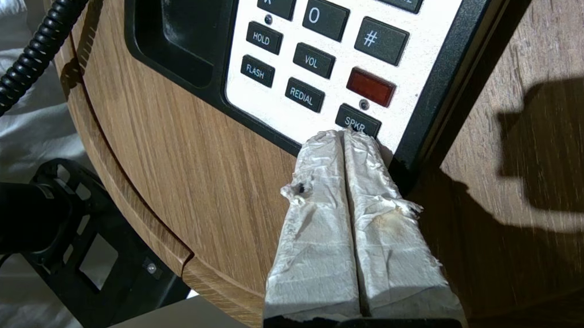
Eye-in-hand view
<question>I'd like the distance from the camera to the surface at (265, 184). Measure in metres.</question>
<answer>about 0.189 m</answer>
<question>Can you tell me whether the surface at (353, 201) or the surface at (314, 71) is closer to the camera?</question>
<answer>the surface at (353, 201)</answer>
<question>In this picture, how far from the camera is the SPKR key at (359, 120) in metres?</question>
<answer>about 0.118 m</answer>
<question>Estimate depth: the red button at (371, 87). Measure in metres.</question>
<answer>about 0.112 m</answer>
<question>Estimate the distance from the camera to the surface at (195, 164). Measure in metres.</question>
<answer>about 0.217 m</answer>
